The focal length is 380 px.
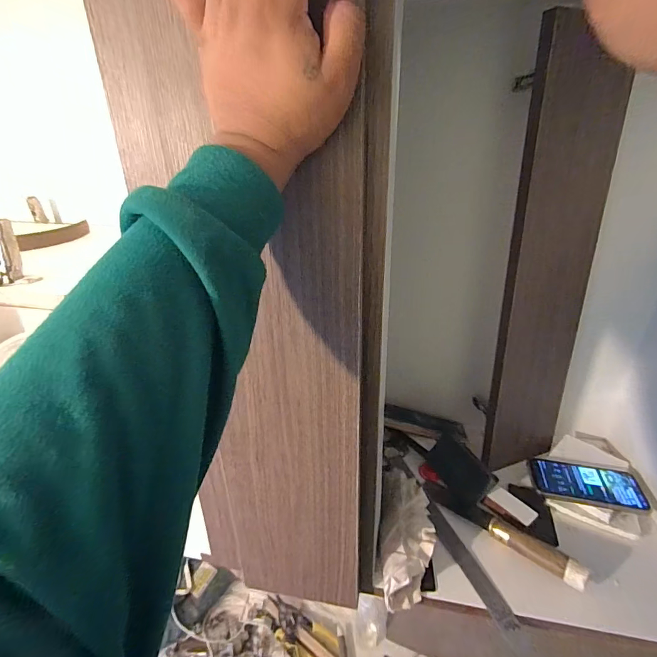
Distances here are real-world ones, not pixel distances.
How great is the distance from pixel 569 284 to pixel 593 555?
41.5 centimetres

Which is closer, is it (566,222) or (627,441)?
(566,222)

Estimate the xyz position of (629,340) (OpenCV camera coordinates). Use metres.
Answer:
(0.548, 0.023, 0.670)

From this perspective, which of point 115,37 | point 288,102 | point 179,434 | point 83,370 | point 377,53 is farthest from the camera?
point 115,37

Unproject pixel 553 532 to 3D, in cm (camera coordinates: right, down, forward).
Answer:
(35.2, 31.9, 58.5)

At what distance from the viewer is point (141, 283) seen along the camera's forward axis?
0.191 meters

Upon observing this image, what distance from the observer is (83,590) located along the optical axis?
151 millimetres

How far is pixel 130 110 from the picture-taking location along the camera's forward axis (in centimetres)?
31.3

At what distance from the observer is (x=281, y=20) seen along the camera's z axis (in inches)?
7.86

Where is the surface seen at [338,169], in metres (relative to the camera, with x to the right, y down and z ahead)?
(0.008, -0.118, 0.278)

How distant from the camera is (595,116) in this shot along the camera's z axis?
48.3cm

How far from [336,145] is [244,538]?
0.477 meters

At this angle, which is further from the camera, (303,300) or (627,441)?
(627,441)

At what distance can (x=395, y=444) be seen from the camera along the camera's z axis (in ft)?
2.446

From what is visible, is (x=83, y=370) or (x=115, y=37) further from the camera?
(x=115, y=37)

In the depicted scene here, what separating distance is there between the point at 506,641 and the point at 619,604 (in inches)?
22.03

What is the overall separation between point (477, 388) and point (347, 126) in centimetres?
60.4

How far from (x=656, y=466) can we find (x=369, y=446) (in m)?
0.524

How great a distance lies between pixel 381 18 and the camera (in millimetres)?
248

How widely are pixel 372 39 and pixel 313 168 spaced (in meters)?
0.093

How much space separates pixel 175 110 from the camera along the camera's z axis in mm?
286

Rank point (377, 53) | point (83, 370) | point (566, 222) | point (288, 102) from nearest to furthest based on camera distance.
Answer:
point (83, 370), point (288, 102), point (377, 53), point (566, 222)

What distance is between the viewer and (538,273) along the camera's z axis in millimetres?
556
